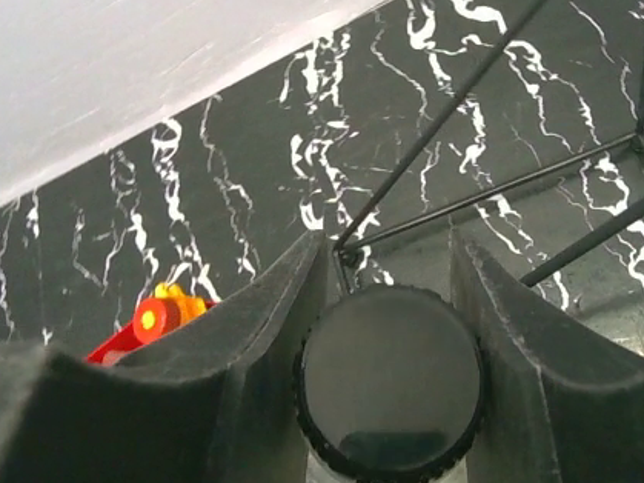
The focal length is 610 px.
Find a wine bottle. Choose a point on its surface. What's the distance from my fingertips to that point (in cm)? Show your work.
Where the fingertips would meet: at (389, 246), depth ≈ 14.9 cm
Wine bottle: at (389, 383), depth ≈ 9.4 cm
Ahead = object depth − fingertip depth = 9.4 − 14.9 = -5.5 cm
Right of the fingertips ≈ 0.1 cm
Down from the fingertips ≈ 1.4 cm
Distance = √(ahead² + right² + down²) = √((-5.5)² + 0.1² + 1.4²) = 5.7 cm
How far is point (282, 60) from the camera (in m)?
0.465
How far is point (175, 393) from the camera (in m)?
0.046
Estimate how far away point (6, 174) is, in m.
0.491
